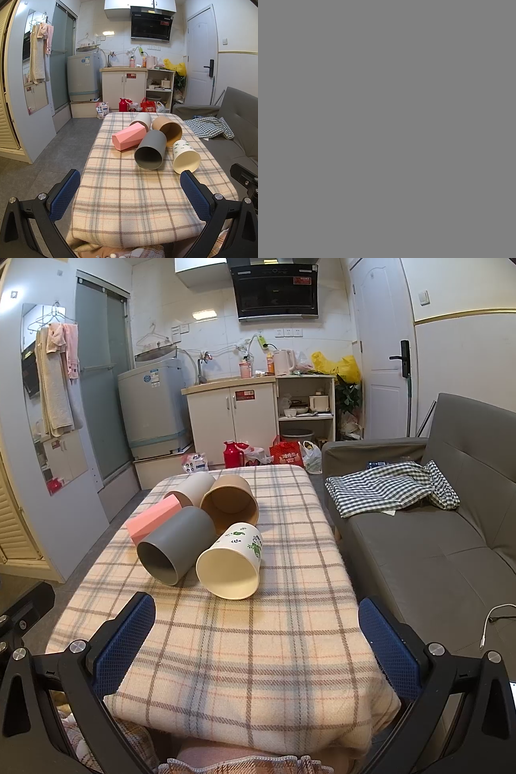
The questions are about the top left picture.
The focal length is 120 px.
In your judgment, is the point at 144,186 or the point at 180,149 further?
the point at 180,149

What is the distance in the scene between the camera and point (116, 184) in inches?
9.88

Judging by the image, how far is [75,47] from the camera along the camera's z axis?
5.953ft

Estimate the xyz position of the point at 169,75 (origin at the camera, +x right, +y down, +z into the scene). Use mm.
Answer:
(727, -975, 1974)

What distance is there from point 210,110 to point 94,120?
1.616m

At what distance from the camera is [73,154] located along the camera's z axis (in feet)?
3.618

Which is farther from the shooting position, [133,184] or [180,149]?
[180,149]

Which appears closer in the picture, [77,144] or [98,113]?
[77,144]

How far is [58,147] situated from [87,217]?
4.140ft

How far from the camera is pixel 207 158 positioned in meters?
0.325

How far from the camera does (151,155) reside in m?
0.330

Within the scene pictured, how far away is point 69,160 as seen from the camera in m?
1.030

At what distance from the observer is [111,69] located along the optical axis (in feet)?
5.694

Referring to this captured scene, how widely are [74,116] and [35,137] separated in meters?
1.002

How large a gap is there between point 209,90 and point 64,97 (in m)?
2.156

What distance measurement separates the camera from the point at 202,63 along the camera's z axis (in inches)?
54.06

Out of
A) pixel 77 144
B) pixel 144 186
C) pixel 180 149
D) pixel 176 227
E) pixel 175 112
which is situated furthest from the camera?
pixel 77 144

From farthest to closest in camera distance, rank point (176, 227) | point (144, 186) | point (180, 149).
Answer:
point (180, 149) > point (144, 186) > point (176, 227)

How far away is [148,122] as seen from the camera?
0.414 meters

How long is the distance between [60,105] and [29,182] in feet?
4.064

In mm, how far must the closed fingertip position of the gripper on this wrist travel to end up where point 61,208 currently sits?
83

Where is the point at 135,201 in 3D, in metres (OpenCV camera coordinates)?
(0.013, 0.143, 0.212)

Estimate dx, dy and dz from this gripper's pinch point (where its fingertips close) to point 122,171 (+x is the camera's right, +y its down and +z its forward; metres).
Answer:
(-0.018, 0.062, 0.159)

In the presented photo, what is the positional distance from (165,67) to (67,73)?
1.642 metres

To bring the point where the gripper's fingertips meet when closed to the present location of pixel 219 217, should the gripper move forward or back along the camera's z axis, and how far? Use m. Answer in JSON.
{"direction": "back", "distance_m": 0.088}

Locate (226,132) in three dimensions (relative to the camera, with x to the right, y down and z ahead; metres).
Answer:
(0.853, 0.016, 0.818)

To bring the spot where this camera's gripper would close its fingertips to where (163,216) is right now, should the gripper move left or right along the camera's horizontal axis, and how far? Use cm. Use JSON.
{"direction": "right", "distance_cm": 6.3}
